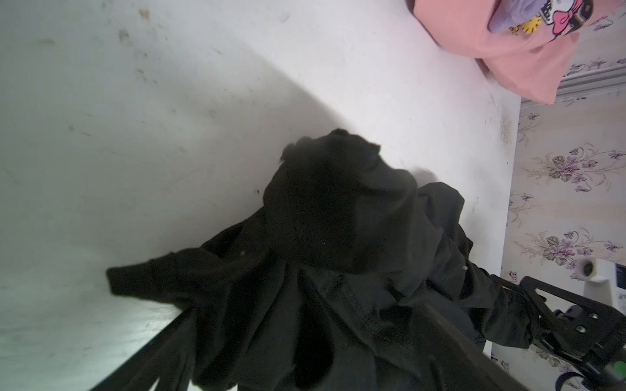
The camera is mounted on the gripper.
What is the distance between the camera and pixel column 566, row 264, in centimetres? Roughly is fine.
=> 57 centimeters
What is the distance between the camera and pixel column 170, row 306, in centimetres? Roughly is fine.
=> 11 centimeters
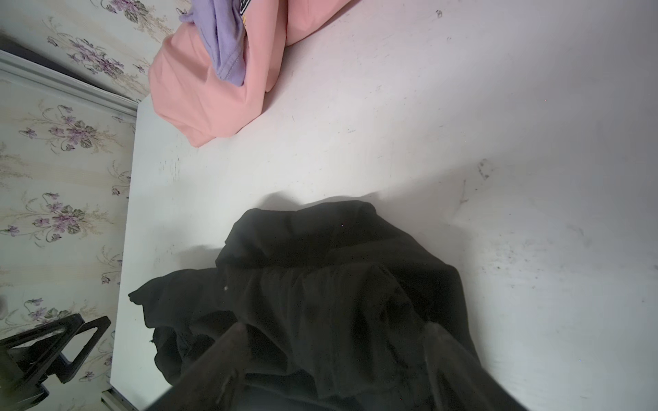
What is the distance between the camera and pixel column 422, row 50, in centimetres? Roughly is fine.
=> 22 centimeters
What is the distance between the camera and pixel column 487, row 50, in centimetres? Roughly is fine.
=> 19 centimeters
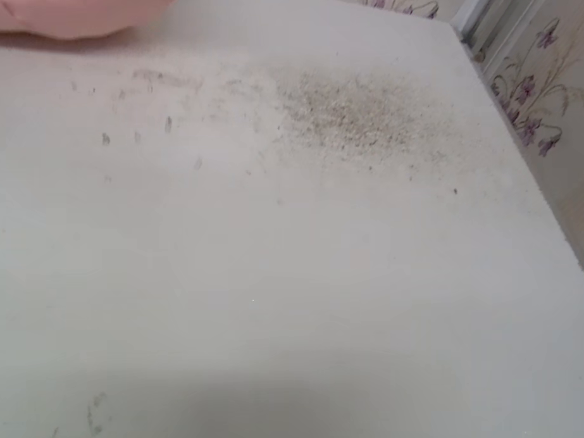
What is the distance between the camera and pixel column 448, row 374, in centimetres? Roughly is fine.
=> 21 centimeters
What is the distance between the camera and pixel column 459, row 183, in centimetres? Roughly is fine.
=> 31 centimeters
